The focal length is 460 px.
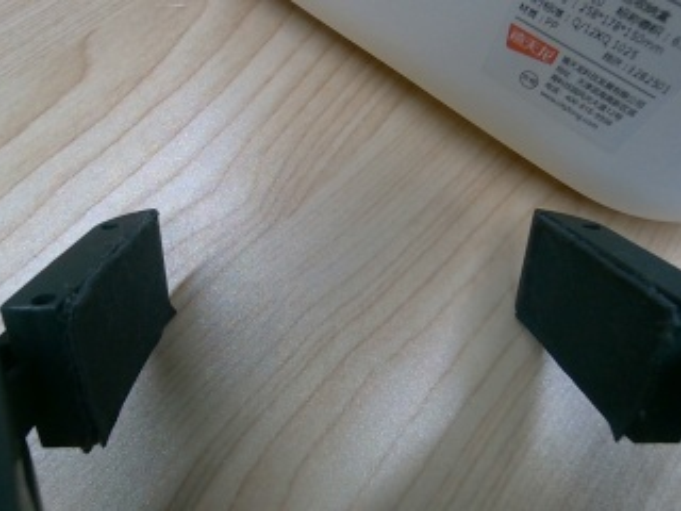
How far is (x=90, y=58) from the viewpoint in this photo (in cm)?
13.2

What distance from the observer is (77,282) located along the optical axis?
0.216 feet

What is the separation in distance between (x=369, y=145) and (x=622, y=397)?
82 millimetres

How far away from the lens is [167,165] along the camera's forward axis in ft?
0.393

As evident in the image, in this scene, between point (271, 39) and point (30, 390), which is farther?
point (271, 39)

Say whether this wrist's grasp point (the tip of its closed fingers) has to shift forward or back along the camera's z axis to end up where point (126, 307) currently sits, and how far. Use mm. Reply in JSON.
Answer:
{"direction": "back", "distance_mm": 30}

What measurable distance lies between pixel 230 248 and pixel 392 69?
0.072 m

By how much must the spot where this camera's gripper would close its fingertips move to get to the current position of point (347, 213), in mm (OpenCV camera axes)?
(3, -6, 10)

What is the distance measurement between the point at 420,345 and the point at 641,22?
71mm

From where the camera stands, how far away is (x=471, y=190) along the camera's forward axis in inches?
4.83

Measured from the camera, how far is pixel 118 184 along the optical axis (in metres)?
0.117

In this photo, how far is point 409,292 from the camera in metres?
0.111

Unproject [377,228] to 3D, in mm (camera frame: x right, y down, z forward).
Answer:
(9, -7, 116)

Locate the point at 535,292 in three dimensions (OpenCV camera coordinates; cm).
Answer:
(3.9, 0.8, 9.6)

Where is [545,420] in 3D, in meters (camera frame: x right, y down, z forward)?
(0.044, 0.035, 0.101)

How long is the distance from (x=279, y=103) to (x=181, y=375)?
7.8cm

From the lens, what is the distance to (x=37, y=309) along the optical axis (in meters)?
0.060

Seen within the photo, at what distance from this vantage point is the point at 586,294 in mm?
82

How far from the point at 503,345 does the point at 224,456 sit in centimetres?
6.6

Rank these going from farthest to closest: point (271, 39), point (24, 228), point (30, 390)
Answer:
1. point (271, 39)
2. point (24, 228)
3. point (30, 390)

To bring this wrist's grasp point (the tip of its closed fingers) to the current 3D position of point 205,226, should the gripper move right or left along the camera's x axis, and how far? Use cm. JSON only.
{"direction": "left", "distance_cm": 3.2}

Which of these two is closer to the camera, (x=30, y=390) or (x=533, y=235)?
(x=30, y=390)

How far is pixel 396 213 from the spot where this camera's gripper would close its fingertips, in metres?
0.020

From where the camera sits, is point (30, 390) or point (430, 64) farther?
point (430, 64)

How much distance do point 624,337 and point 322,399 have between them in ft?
0.189

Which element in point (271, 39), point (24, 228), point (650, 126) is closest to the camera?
point (650, 126)

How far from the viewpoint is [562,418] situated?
10.2 cm
